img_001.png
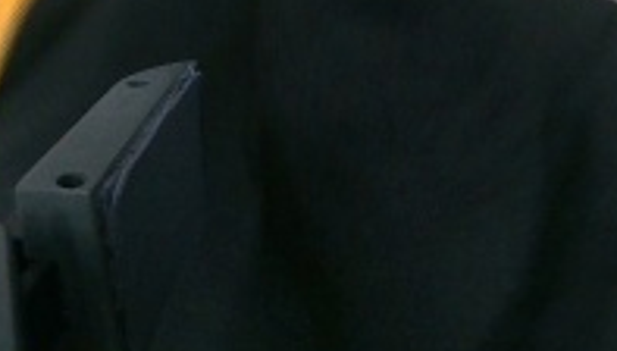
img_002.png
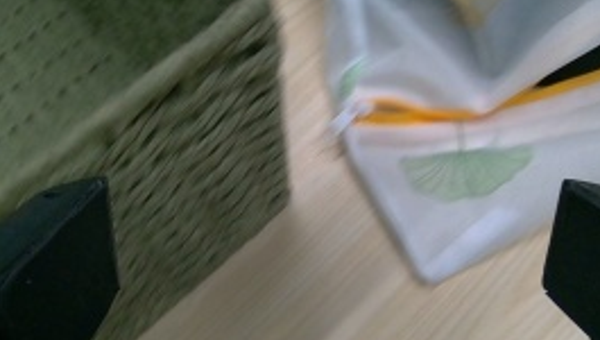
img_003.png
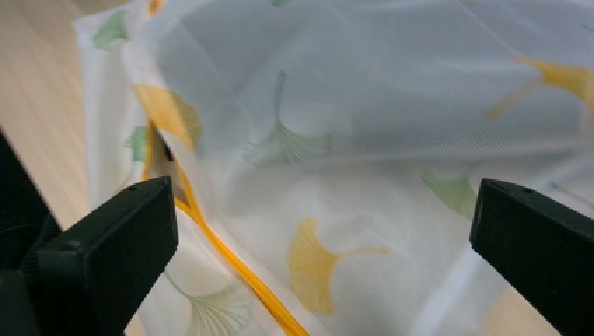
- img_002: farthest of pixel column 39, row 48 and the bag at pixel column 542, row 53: pixel column 39, row 48
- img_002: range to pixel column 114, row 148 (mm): 127
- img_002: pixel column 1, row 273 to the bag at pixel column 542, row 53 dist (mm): 251
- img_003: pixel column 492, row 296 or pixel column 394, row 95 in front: pixel column 492, row 296
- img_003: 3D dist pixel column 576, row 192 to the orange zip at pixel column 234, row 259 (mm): 234
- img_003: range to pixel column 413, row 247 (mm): 197
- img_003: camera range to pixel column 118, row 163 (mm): 231
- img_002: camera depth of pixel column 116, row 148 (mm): 128
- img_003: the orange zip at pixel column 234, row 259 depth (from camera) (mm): 201
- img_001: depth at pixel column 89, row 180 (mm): 76
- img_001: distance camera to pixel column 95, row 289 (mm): 79
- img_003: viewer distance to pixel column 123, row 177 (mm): 226
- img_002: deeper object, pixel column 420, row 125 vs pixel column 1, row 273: pixel column 420, row 125
